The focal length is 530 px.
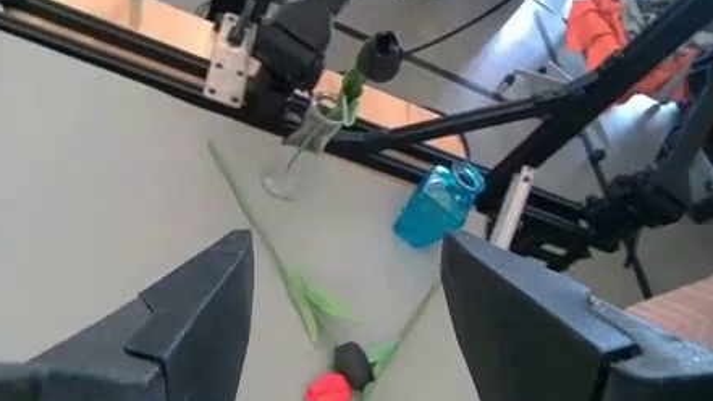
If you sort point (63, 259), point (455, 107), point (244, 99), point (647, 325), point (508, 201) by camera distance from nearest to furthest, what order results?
point (647, 325), point (63, 259), point (244, 99), point (508, 201), point (455, 107)

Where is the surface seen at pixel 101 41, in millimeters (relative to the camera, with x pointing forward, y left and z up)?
(625, 324, 202)

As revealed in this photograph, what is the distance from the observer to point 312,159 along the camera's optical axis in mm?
696

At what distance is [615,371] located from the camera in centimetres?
6.2

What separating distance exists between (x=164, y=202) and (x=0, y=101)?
0.202 metres

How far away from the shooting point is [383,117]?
0.813 metres

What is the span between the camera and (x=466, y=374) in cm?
62.6

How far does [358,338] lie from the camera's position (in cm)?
58.0

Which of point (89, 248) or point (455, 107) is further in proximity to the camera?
point (455, 107)

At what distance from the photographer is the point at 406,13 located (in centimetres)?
295.6

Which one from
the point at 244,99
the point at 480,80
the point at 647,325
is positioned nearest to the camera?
the point at 647,325

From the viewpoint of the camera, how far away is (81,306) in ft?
1.473

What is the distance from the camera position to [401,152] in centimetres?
77.0

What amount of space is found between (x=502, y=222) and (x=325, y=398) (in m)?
0.383

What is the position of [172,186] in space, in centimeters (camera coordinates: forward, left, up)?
(56.3, 20.4, 1.5)

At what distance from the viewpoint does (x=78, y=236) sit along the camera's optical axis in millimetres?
480

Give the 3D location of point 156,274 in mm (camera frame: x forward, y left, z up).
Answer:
(500, 196, -72)

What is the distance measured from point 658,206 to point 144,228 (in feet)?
2.393

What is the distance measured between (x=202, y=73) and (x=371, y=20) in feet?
7.249

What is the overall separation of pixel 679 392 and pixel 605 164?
3196 mm

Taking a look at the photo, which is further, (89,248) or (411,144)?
(411,144)

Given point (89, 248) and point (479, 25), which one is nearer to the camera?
point (89, 248)

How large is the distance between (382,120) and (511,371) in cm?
73.7
